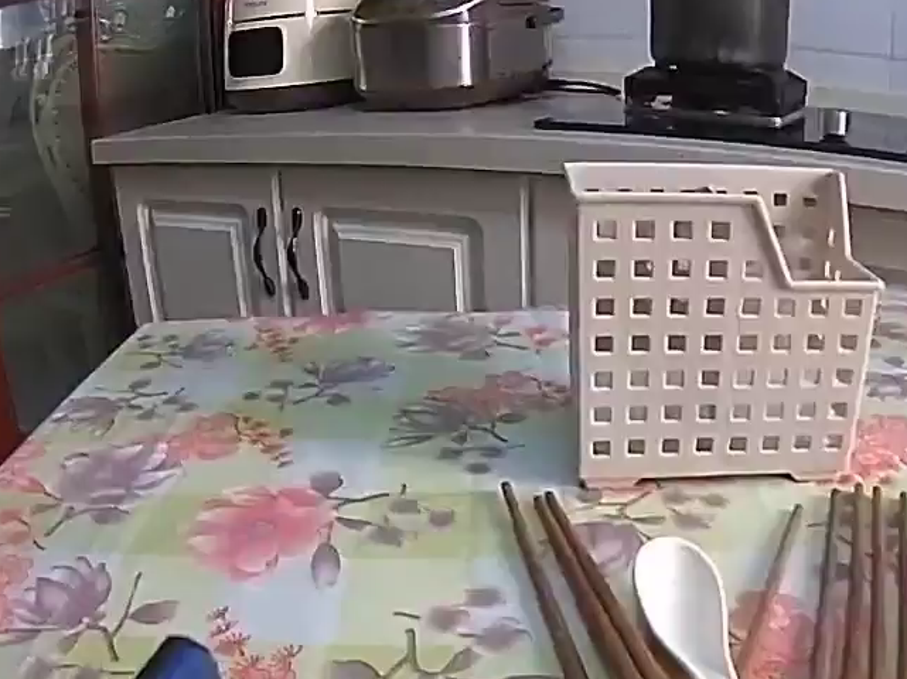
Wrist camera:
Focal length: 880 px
Would the test x < width / 2 evaluate to true for the pot near [716, 0]? Answer in JSON.
Answer:
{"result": "no"}
Could the gripper sweep through the whole left half of the photo and hit the basket near [725, 314]? Answer in JSON.
Answer:
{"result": "no"}
If x were measured leftward from the right edge, which of the rice cooker and the image centre would have the higher x, the object or the centre? Answer in JSON.
Answer:
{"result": "the object"}
Suppose a sheet of paper hides the photo's left half. Would most of the pot near [716, 0] be hidden? Answer in JSON.
Answer:
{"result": "no"}
